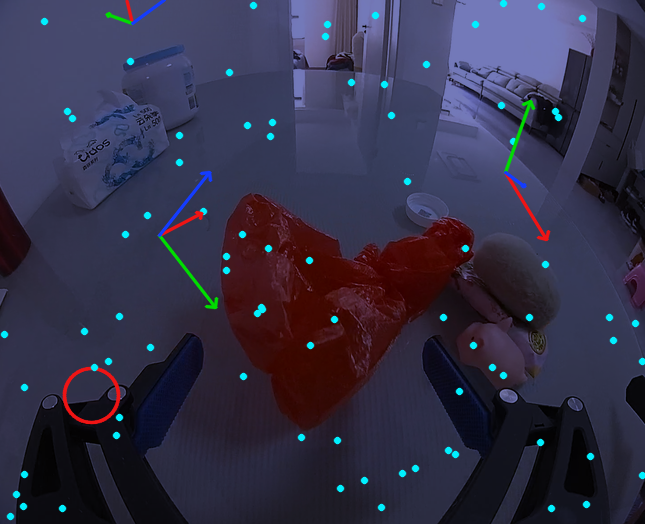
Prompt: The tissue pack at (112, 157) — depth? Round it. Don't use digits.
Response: Ten inches

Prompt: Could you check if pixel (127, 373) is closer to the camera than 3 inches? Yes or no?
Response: No

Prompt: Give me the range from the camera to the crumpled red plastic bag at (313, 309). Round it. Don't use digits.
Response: Four inches

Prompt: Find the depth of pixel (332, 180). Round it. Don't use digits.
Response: Eleven inches

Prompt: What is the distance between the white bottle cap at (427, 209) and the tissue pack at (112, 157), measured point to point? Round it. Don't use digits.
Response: Fourteen inches

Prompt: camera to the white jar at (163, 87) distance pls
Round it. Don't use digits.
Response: Thirteen inches

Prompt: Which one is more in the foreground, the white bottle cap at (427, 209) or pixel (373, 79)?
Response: The white bottle cap at (427, 209)

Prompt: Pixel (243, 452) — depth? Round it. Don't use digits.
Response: Four inches

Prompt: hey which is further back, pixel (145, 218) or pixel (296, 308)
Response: Pixel (145, 218)

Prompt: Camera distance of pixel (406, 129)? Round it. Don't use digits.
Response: Sixteen inches

